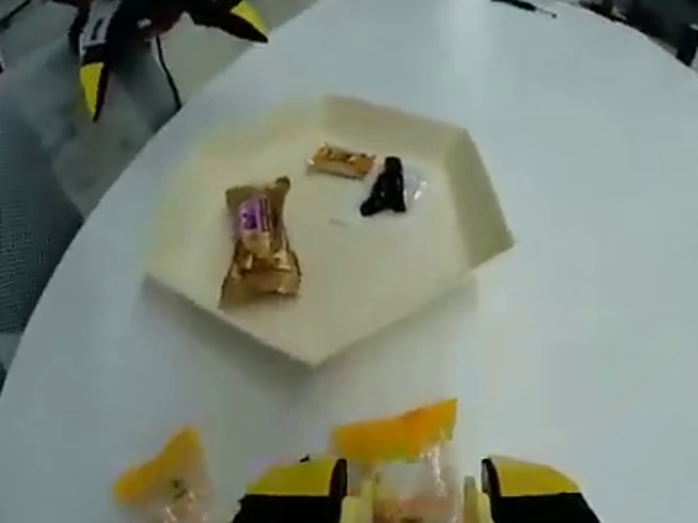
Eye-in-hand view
1. What distance separates the spot at pixel <697, 497> from the tray located at <467, 242>? Answer in a sentence.
In the real scene, the spot at pixel <697, 497> and the tray located at <467, 242> are separated by 20.5 centimetres, point to point.
2. The tray located at <467, 242>: less than 10 centimetres from camera? Return a boolean.
false
3. Out of the spot at pixel <355, 121> and the spot at pixel <697, 497>, which one is the farther away? Answer in a sentence.
In this photo, of the spot at pixel <355, 121> and the spot at pixel <697, 497>, the more distant one is the spot at pixel <355, 121>.
4. Which of the spot at pixel <114, 356> and the spot at pixel <241, 25> is the camera farther from? Answer in a sentence.
Comparing the spot at pixel <114, 356> with the spot at pixel <241, 25>, the object at greater depth is the spot at pixel <241, 25>.
5. What depth does the camera see the spot at pixel <517, 367> at? Answer in a sentence.
The distance between the camera and the spot at pixel <517, 367> comes out to 16.8 centimetres.
6. Report the depth value at the spot at pixel <616, 89>. Answer in a sentence.
The distance between the lens and the spot at pixel <616, 89> is 43.7 centimetres.
7. how far apart the spot at pixel <246, 80> and the spot at pixel <616, 89>
Answer in a sentence.
The spot at pixel <246, 80> and the spot at pixel <616, 89> are 53.7 centimetres apart.
